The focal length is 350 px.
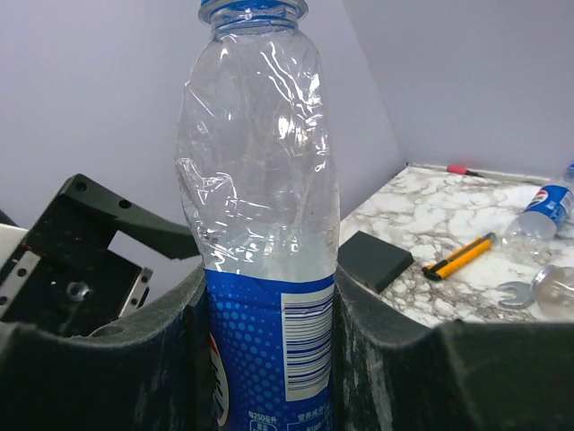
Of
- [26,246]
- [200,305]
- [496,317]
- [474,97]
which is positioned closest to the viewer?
[200,305]

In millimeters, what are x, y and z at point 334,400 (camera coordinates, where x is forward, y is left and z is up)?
(110, -14, -58)

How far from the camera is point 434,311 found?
57.4 cm

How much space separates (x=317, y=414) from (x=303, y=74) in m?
0.102

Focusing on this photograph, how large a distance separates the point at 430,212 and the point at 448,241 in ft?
0.372

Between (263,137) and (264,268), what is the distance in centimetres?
3.8

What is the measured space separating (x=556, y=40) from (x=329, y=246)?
0.668m

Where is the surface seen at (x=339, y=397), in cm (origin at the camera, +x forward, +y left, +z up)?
(11.0, -1.6, -5.6)

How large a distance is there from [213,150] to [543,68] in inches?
27.56

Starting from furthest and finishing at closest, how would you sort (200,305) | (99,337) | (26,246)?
1. (26,246)
2. (200,305)
3. (99,337)

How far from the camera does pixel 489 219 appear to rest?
2.227ft

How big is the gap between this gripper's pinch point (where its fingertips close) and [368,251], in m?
0.608

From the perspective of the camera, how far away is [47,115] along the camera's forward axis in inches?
24.22

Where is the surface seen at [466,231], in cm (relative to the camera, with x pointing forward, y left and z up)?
(68.3, -34.6, -2.6)

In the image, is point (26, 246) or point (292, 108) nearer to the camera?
point (292, 108)

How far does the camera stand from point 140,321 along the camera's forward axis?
3.24 inches

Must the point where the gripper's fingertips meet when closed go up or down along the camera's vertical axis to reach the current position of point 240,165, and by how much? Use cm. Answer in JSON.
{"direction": "up", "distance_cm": 3.5}

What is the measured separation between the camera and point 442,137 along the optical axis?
0.865 m

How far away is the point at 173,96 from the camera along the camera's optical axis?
0.705 m

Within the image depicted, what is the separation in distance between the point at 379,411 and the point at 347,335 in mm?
26

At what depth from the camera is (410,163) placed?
1020 millimetres

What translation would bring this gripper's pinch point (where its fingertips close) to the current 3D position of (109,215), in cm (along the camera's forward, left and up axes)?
(10.2, 12.4, 2.1)

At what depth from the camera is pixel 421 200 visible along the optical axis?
0.827 metres

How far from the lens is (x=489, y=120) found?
731 millimetres

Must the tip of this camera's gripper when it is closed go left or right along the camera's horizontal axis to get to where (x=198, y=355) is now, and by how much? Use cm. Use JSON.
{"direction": "left", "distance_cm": 2.0}

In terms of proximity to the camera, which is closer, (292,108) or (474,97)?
(292,108)

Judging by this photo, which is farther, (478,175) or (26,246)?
(478,175)
